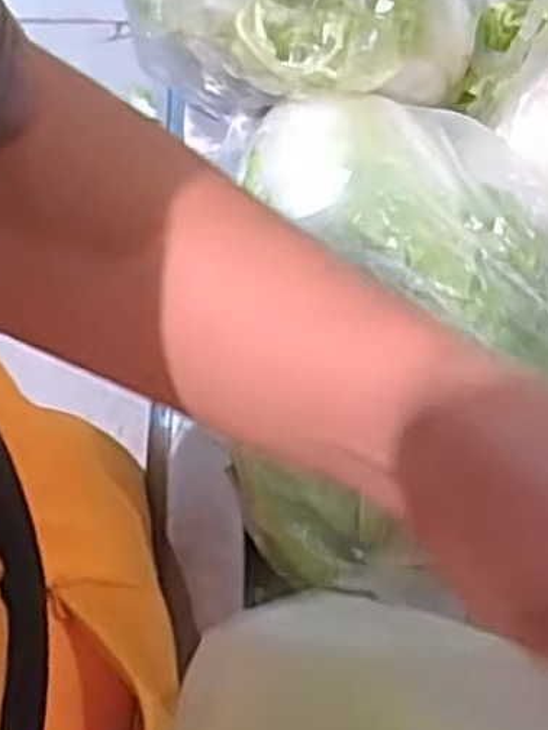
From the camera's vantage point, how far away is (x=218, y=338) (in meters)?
0.28

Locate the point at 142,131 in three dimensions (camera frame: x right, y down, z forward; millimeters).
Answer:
(-41, -73, 301)

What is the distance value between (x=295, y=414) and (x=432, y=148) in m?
0.32

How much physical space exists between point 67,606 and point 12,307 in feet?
0.46

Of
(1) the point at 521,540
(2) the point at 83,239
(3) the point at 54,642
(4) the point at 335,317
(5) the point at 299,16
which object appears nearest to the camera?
(1) the point at 521,540

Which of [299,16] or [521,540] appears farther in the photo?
[299,16]

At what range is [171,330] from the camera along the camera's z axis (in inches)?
11.16

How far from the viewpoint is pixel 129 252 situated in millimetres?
283

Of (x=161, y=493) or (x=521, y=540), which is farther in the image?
(x=161, y=493)

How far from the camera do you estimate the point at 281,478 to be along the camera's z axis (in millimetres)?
482

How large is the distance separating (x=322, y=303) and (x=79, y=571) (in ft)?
0.68

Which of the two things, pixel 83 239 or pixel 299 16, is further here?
pixel 299 16

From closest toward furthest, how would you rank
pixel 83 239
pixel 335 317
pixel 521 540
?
pixel 521 540
pixel 335 317
pixel 83 239

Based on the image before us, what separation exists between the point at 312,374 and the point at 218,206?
57 millimetres

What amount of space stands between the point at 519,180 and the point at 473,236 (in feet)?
0.15

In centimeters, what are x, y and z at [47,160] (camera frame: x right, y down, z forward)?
(-6.6, -6.0, 28.6)

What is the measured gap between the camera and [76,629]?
0.41 m

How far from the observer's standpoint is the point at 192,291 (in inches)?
10.96

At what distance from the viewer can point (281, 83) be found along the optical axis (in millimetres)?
571

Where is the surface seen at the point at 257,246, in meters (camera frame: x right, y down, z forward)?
(-0.005, -0.033, 0.275)

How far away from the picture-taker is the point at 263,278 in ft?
0.88

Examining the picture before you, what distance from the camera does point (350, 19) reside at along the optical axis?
0.55m

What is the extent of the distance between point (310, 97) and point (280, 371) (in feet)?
1.11
